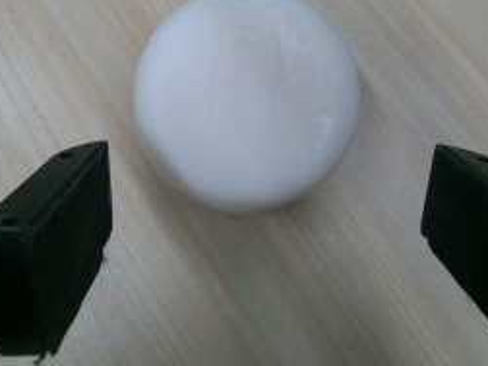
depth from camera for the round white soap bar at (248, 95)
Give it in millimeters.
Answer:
114 millimeters
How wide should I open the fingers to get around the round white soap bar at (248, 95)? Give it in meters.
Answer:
0.061 meters
